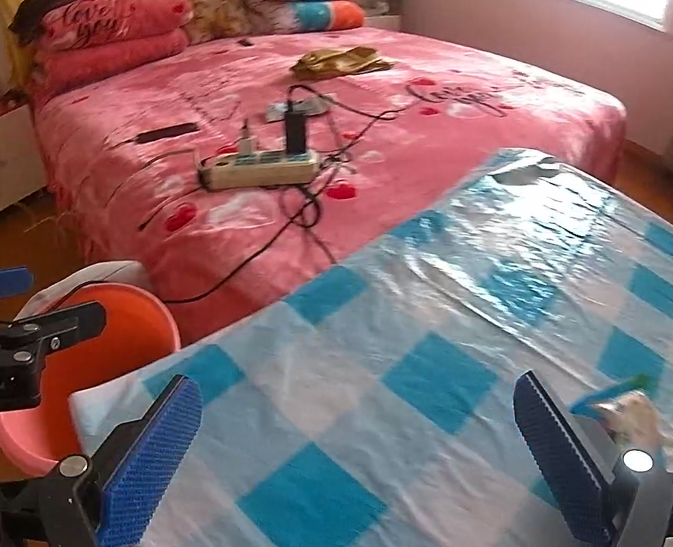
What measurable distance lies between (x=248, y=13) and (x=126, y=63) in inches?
29.03

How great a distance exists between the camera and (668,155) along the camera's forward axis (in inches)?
72.14

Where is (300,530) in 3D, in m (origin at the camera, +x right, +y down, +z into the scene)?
(-0.020, 0.127, 0.173)

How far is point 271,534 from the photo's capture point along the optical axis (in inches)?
6.71

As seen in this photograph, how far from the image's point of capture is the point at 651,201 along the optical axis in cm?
159.0

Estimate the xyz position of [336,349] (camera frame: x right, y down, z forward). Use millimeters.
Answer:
(0, 48, 257)

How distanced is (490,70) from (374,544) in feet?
5.096

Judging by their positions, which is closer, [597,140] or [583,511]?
[583,511]

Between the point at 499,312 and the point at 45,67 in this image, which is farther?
the point at 45,67

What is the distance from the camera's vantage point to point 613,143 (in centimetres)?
119.5

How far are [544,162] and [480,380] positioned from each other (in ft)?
1.144

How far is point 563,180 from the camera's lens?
0.437m

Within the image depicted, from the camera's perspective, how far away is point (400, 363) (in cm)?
25.0

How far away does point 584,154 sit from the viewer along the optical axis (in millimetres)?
896

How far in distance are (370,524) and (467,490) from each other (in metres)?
0.055

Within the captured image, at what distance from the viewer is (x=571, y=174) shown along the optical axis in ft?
1.475

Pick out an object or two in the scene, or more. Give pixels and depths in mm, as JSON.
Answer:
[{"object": "blurred blue-and-white scrap", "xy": [624, 405], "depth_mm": 178}]

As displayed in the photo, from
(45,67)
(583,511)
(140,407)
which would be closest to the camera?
(583,511)
